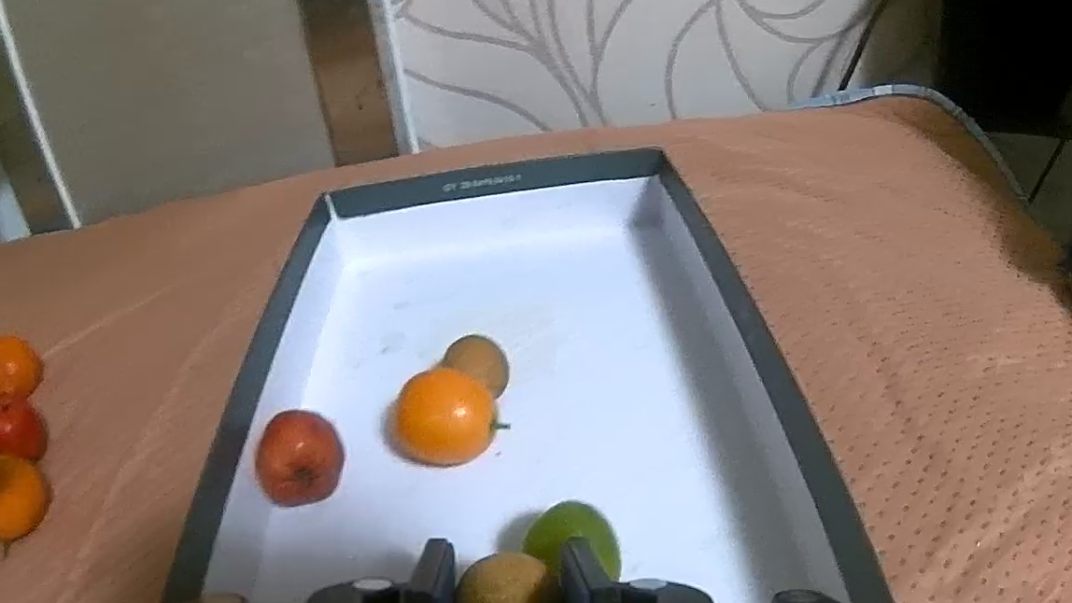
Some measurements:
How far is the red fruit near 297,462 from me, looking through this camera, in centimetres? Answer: Approx. 21.5 cm.
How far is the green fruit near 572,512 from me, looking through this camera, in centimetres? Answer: Approx. 18.2 cm.
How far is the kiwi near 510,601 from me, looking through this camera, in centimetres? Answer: Approx. 12.6 cm.
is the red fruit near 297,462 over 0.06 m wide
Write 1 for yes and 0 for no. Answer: 0
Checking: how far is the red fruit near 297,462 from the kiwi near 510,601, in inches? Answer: Approx. 4.5 in.
